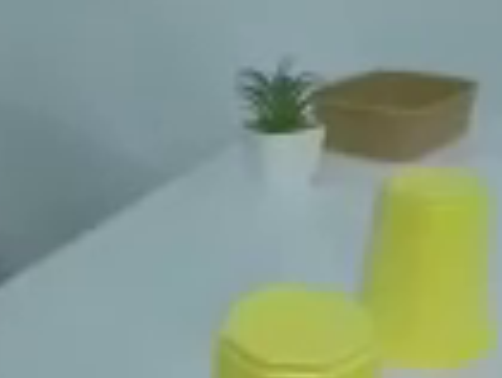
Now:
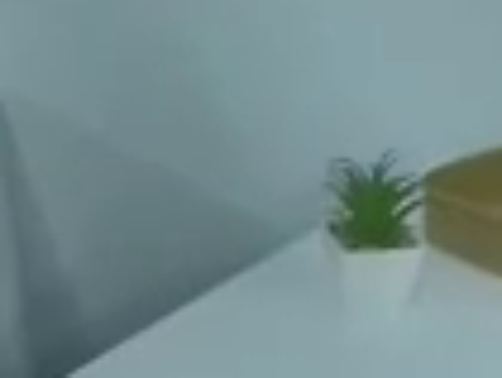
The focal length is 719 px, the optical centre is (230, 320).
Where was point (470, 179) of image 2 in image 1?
[348, 91]
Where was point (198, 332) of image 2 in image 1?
[151, 217]
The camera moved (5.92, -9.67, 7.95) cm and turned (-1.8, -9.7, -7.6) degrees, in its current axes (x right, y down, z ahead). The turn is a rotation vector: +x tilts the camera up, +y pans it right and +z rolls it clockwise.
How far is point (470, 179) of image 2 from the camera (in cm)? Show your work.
Match in image 1: (348, 91)
Lens distortion: too large to triangulate
Depth by eye: about 54.5 cm
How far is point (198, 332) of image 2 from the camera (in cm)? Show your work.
Match in image 1: (151, 217)
Lens distortion: small
With the camera's turn undone = (151, 217) rotated by (1.8, 9.7, 7.6) degrees = (289, 193)
Disparity in y = 193 - 332 = -139 px
Pixels from centre = 193 - 320 = -127 px
Depth = (focal length * move down - pixels from centre * move ahead) / disparity = (719 * (-9.67) - (-127) * 7.95) / (-139) = (-6952.73 - (-1009.65)) / (-139) = -5943.08 / (-139) = 42.8 cm
